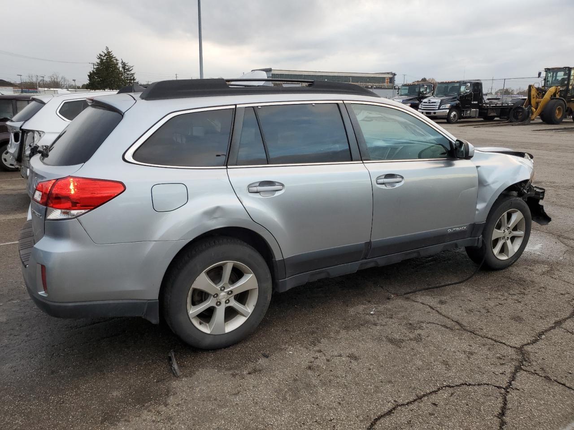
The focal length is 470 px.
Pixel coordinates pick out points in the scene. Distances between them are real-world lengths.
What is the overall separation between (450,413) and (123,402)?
1835 mm

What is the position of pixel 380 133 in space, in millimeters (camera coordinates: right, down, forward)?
(794, -688, 3930)

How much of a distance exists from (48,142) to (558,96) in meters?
28.6

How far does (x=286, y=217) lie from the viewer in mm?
3252

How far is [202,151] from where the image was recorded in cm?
307

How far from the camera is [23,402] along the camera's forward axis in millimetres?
2662

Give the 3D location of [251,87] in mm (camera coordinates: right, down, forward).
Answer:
(-261, -945, 3447)

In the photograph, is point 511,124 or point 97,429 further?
point 511,124

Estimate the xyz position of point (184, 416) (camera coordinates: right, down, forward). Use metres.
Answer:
(-0.56, 1.11, 2.55)

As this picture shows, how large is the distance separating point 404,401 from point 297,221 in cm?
135

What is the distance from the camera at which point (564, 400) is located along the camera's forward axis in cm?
268

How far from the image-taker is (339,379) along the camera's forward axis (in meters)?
2.88

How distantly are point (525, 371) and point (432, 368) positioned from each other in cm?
59

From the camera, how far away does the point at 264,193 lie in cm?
316

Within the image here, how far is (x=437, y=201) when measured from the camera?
402 centimetres

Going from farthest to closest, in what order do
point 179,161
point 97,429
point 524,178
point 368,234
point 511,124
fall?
point 511,124 → point 524,178 → point 368,234 → point 179,161 → point 97,429

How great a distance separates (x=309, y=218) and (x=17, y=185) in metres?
8.61

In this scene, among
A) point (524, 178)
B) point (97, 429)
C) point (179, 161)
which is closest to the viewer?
point (97, 429)

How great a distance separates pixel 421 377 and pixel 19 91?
38.2 m

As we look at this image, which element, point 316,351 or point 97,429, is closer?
point 97,429

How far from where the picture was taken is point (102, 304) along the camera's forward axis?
9.15 ft

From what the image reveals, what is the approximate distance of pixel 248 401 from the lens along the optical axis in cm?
268

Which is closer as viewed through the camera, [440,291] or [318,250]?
[318,250]
